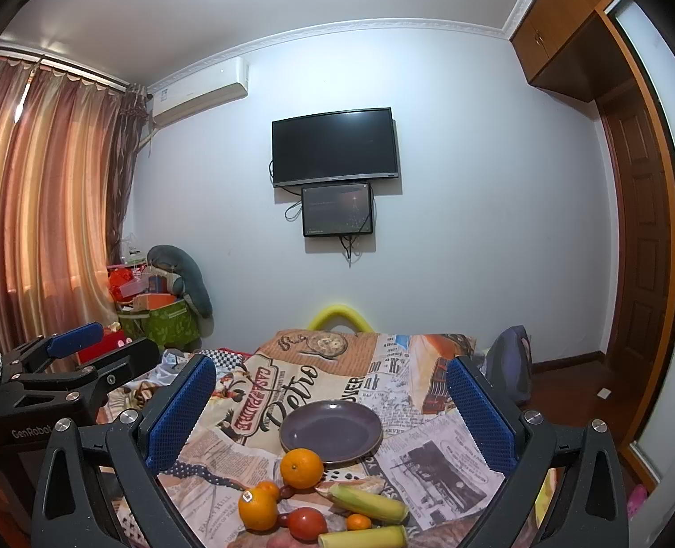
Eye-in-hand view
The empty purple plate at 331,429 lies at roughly 48.2 centimeters from the camera.
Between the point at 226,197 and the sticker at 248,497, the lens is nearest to the sticker at 248,497.
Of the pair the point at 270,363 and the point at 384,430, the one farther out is the point at 270,363.
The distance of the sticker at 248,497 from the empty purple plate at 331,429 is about 25.8 centimeters.
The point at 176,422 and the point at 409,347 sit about 79.0 centimeters from each other.
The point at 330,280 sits 163.9 centimeters from the camera.
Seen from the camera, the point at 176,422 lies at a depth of 7.1 centimeters.
